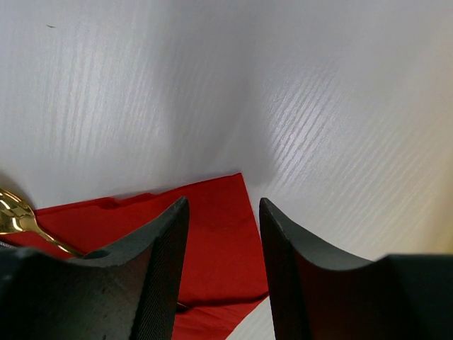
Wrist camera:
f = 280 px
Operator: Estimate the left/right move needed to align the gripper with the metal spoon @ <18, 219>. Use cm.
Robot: left by 12.7cm
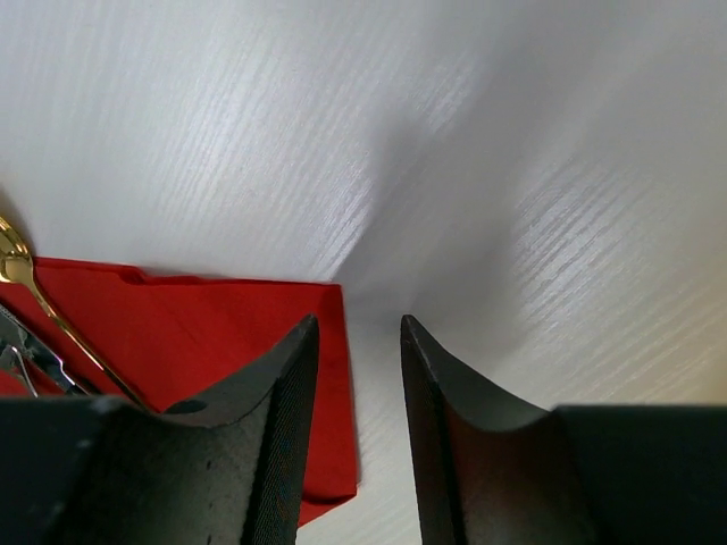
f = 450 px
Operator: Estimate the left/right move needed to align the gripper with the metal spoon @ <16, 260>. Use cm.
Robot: left by 13.9cm
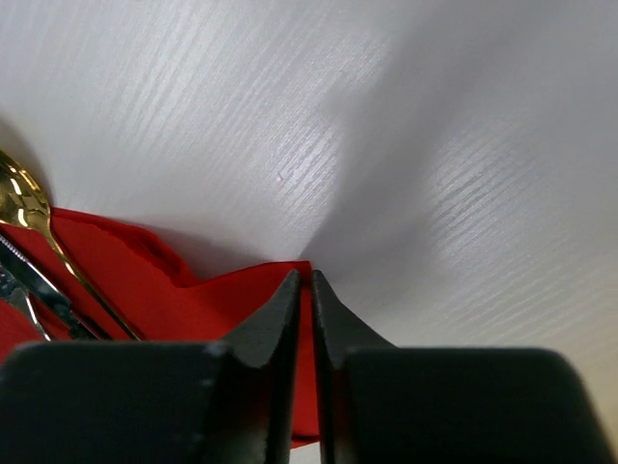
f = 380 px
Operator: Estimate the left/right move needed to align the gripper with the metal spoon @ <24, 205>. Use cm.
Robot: left by 12.2cm
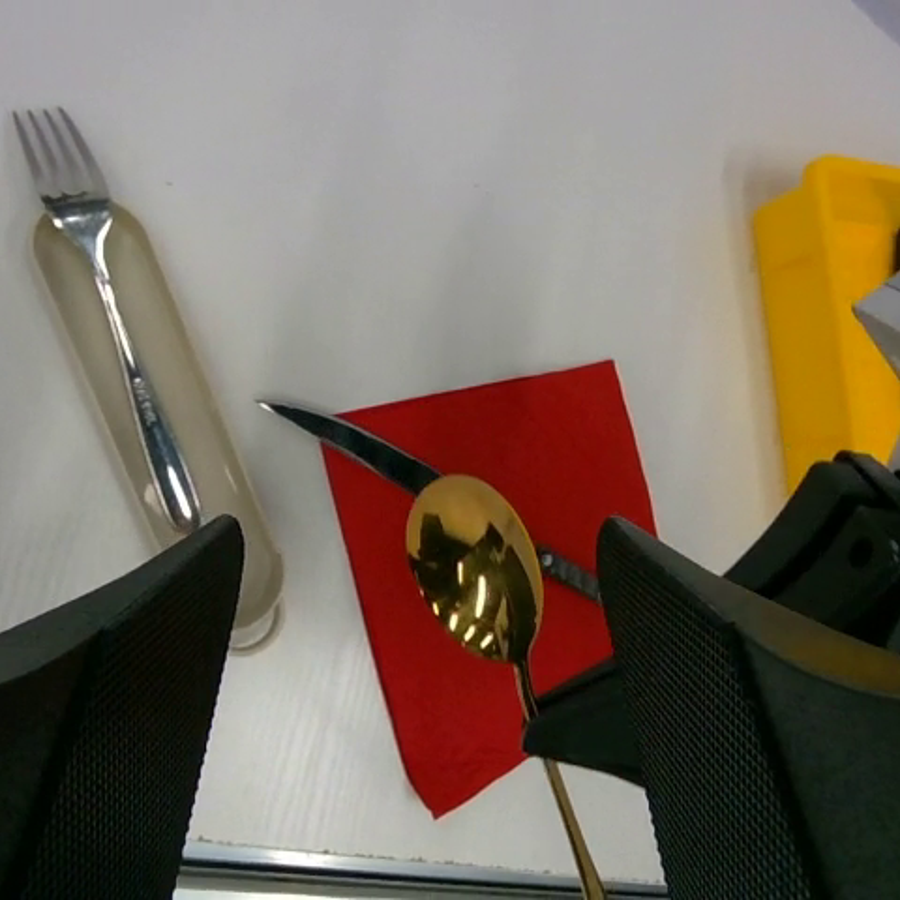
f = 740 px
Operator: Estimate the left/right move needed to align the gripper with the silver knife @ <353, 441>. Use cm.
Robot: left by 3.4cm
